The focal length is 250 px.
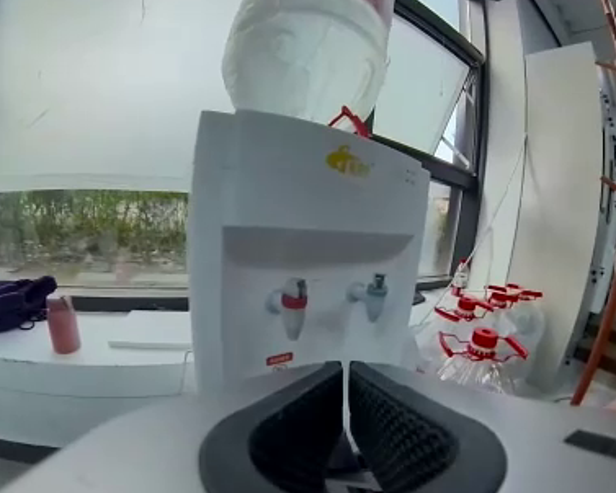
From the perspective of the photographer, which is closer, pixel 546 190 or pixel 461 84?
pixel 546 190

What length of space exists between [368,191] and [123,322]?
0.78 m

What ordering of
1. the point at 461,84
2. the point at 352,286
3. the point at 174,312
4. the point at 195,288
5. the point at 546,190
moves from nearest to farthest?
the point at 195,288 → the point at 352,286 → the point at 174,312 → the point at 546,190 → the point at 461,84

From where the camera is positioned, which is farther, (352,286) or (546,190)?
(546,190)

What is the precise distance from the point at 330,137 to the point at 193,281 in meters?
0.19

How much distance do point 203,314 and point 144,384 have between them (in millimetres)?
492

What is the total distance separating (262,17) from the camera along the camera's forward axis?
0.797 ft

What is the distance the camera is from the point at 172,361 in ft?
1.75

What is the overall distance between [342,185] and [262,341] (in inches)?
7.67

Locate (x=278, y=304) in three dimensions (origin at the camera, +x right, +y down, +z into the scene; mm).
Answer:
(-33, 64, 271)

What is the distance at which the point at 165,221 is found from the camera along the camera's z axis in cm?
80.8

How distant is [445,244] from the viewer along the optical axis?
142.4 cm

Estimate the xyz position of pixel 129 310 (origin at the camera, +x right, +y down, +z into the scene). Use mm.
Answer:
(-587, 211, 725)

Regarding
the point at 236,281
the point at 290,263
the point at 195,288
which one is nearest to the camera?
the point at 195,288

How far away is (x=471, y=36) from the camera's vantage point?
3.749 ft

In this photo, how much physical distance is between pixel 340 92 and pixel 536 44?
1.66 m

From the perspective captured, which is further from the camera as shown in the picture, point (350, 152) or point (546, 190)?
point (546, 190)

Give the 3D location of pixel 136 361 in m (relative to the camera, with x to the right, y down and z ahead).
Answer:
(-0.408, 0.269, 0.504)

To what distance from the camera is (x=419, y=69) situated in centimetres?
103.4

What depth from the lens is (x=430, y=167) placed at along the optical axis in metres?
1.10

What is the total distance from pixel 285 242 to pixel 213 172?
0.319 ft

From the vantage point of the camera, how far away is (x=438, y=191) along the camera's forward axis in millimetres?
1304

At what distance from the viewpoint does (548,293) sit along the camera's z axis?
87.0 centimetres
